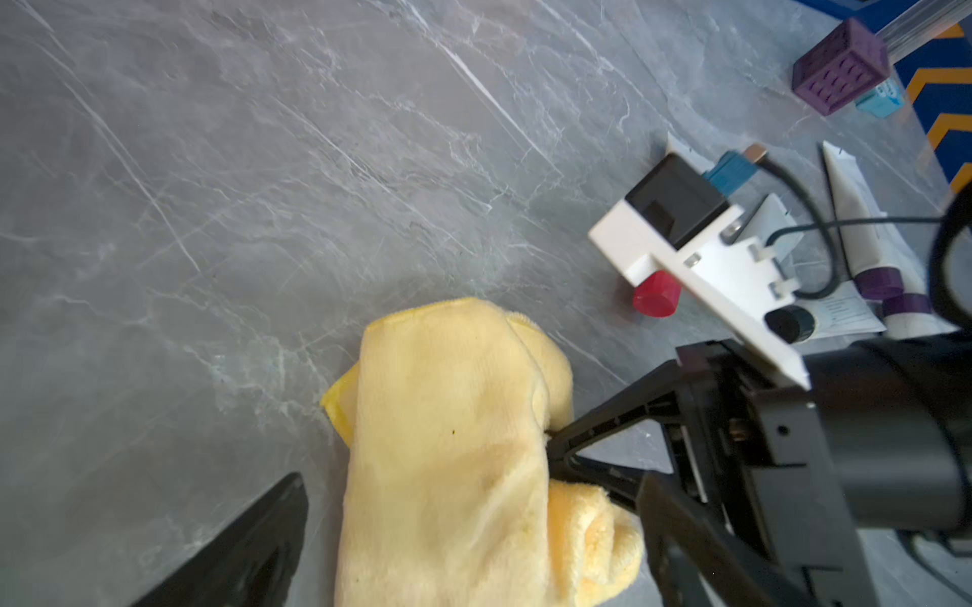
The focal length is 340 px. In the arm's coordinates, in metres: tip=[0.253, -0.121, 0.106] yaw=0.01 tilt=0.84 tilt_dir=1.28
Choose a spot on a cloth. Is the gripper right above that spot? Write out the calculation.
Cloth: pixel (448, 447)
Where the gripper would land: (439, 466)
Gap right in the picture ≈ 0.004 m
Gap up in the picture ≈ 0.007 m
Picture right, in the arm's axes = (cos(yaw), sin(yaw)) = (cos(0.01), sin(0.01)) = (1.000, 0.010)
Picture up, in the arm's axes = (-sin(yaw), cos(yaw)) = (-0.010, 1.000)
Move = gap right × picture right + gap up × picture up = 0.004 × (1.000, 0.010) + 0.007 × (-0.010, 1.000) = (0.004, 0.007) m
New position = tip + move = (0.253, -0.121) + (0.004, 0.007) = (0.257, -0.114) m
Distance to move = √(0.004² + 0.007²) = 0.008 m
Lined up (within 0.02 m)? 0.008 < 0.02, so yes
